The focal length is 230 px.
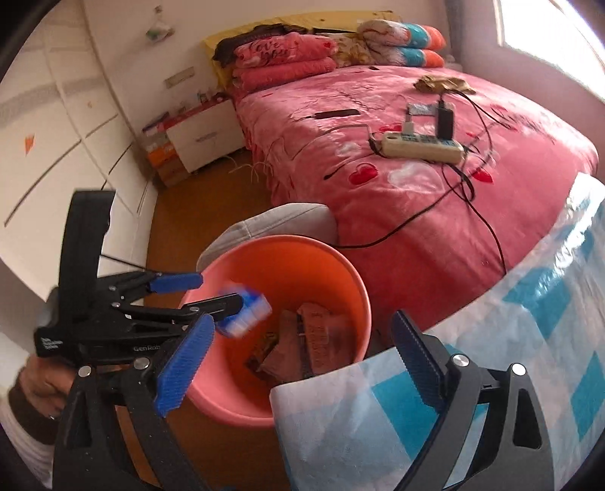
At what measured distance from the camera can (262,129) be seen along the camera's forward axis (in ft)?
2.555

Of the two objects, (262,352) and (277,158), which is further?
(277,158)

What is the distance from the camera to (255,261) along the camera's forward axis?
29.4 cm

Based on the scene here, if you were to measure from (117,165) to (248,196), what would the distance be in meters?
1.002

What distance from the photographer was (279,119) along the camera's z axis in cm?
70.4

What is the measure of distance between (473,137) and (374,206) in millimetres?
396

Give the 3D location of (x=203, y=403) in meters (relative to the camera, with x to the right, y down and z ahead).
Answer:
(-0.094, 0.142, 0.167)

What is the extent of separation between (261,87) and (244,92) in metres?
0.125

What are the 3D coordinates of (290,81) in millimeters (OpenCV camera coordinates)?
(-93, -1056, 1173)

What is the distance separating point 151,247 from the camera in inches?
45.96

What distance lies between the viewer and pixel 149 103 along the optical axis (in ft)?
4.263

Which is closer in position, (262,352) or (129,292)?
(129,292)

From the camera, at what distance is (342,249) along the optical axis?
38.0 centimetres

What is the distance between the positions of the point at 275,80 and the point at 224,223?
93.3cm

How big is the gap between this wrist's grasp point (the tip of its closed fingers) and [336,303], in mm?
198

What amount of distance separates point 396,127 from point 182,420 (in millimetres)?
1135

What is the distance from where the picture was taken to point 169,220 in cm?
128.5

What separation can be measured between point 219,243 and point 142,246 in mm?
1160

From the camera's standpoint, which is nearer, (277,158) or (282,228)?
(282,228)

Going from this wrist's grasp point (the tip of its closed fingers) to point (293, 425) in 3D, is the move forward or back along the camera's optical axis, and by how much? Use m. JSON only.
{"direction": "back", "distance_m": 0.034}

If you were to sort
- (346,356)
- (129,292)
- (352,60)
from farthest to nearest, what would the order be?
1. (352,60)
2. (346,356)
3. (129,292)

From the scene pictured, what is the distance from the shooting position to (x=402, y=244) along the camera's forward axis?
0.924 feet

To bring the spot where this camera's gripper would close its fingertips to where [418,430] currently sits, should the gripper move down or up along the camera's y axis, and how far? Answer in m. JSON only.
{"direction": "down", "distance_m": 0.051}

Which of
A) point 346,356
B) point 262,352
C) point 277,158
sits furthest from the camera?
point 277,158

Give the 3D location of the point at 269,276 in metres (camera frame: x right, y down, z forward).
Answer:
(-0.050, 0.037, 0.320)

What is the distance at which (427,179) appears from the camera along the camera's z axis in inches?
12.86

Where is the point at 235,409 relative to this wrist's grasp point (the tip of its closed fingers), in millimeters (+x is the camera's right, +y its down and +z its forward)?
(-67, 116, 48)
